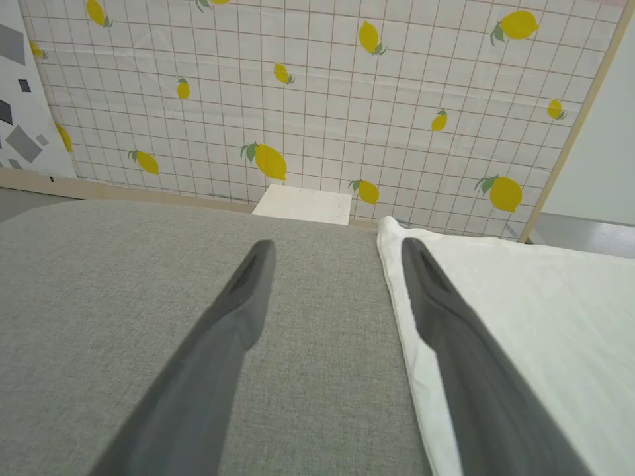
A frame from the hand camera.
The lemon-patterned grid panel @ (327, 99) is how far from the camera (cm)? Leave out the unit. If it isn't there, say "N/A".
72.9

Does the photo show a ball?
no

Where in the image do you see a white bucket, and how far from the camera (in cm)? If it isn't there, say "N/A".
N/A

